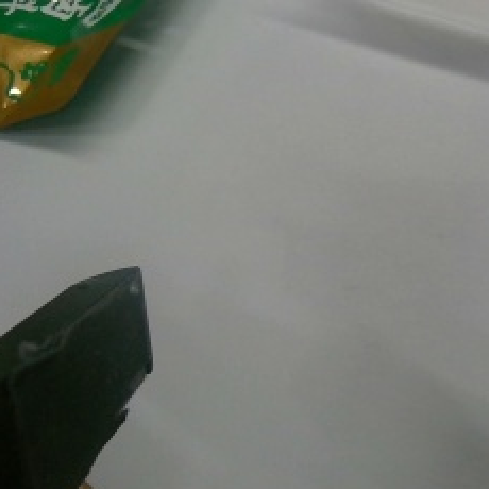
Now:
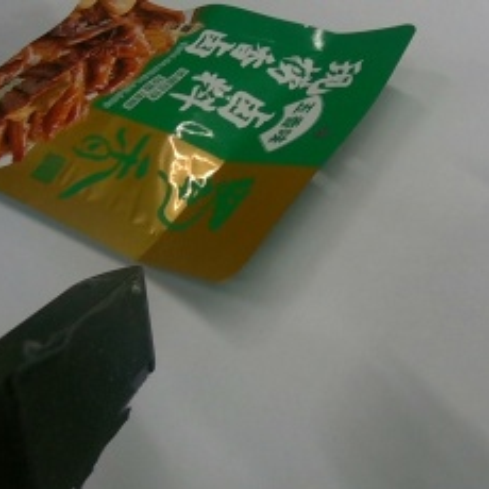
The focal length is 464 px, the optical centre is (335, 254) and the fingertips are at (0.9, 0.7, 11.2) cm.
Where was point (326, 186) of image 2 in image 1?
[140, 47]
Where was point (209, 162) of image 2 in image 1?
[42, 49]
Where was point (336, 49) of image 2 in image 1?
out of view
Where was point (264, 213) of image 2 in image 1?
[88, 60]
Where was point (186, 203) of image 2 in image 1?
[29, 81]
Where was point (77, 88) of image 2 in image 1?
out of view
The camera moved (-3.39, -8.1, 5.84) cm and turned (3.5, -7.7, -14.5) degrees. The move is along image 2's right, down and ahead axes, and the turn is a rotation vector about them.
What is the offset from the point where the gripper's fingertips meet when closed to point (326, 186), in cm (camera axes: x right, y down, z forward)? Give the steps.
Same point in image 1: (140, 47)
Lens distortion: small
With the camera's turn undone = (140, 47) rotated by (-3.5, 7.7, 14.5) degrees = (263, 55)
Disparity in y = 55 - 186 = -131 px
Pixels from centre = 55 - 254 = -199 px
Depth = (focal length · move down - pixels from centre · move ahead) / disparity = (464 · (-8.1) - (-199) · 5.84) / (-131) = (-3758.4 - (-1162.16)) / (-131) = -2596.24 / (-131) = 19.8 cm
Right of the camera = (x - centre x) · depth / focal length = (326 - 335) · 19.8 / 464 = -0.4 cm
Down from the camera = (y - centre y) · depth / focal length = (186 - 254) · 19.8 / 464 = -2.9 cm
Offset = (right, down, depth) - fingertips = (-0.4, -2.9, 19.8) - (0.9, 0.7, 11.2) = (-1.3, -3.6, 8.6) cm
Between the fingers? no
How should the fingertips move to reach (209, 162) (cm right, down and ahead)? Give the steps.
Same point in image 1: (42, 49)
Lens distortion: small
With the camera's turn undone = (42, 49) rotated by (-3.5, 7.7, 14.5) degrees = (179, 40)
Disparity in y = 40 - 162 = -122 px
Pixels from centre = 40 - 254 = -214 px
Depth = (focal length · move down - pixels from centre · move ahead) / disparity = (464 · (-8.1) - (-214) · 5.84) / (-122) = (-3758.4 - (-1249.76)) / (-122) = -2508.64 / (-122) = 20.6 cm
Right of the camera = (x - centre x) · depth / focal length = (209 - 335) · 20.6 / 464 = -5.6 cm
Down from the camera = (y - centre y) · depth / focal length = (162 - 254) · 20.6 / 464 = -4.1 cm
Offset = (right, down, depth) - fingertips = (-5.6, -4.1, 20.6) - (0.9, 0.7, 11.2) = (-6.5, -4.8, 9.4) cm
Between the fingers? no
